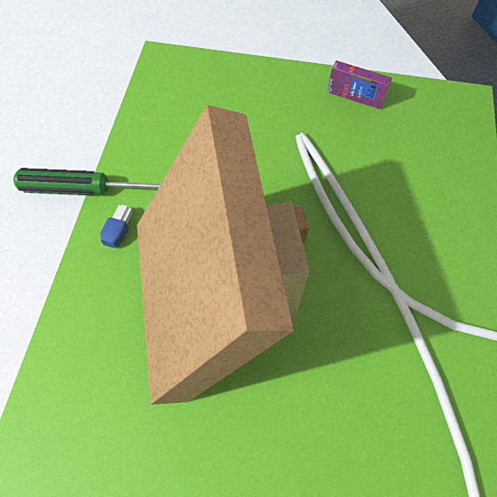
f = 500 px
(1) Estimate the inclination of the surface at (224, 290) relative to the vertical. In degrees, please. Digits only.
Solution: 27
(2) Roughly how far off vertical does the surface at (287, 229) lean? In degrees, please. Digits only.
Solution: 90
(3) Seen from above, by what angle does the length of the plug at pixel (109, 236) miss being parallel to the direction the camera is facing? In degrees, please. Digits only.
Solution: 15
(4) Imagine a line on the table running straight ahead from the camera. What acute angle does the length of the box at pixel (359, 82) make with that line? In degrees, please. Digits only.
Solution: 69
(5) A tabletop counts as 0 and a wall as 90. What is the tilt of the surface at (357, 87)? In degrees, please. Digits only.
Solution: 90
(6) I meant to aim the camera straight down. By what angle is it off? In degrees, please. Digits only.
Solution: 28
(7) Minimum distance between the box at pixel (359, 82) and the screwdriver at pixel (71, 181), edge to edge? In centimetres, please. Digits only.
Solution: 17.4
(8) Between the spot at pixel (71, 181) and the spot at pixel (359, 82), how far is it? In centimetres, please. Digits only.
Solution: 28.1
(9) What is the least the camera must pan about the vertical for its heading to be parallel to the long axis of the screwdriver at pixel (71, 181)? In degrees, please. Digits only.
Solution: 90
